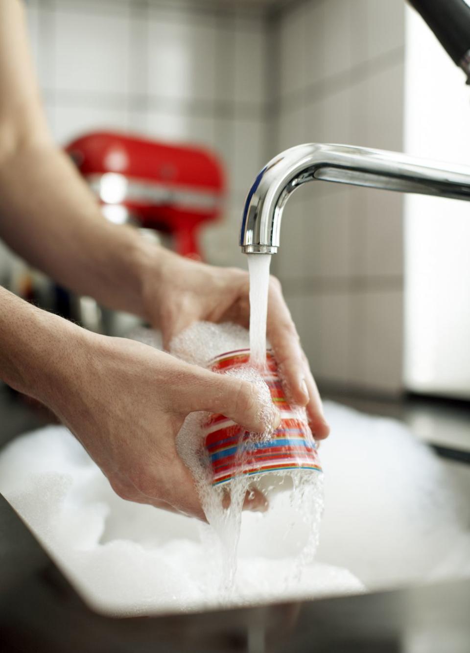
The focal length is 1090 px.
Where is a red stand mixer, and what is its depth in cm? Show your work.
Location: (152, 183)
Endpoints: (68, 146), (220, 213)
Span in the image = √((220 − 68)² + (213 − 146)²) = 166 px
Real span ≈ 32.4 cm
Distance = focal length × real span ÷ span in the image = 1090 × 32.4 ÷ 166 = 212.7 cm
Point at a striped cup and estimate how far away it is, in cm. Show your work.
Location: (254, 450)
Endpoints: (225, 353), (273, 471)
Span in the image = √((273 − 225)² + (471 − 353)²) = 127 px
Real span ≈ 8.6 cm
Distance = focal length × real span ÷ span in the image = 1090 × 8.6 ÷ 127 = 73.8 cm
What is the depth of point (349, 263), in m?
2.282
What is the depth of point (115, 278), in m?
1.068
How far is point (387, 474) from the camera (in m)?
1.106
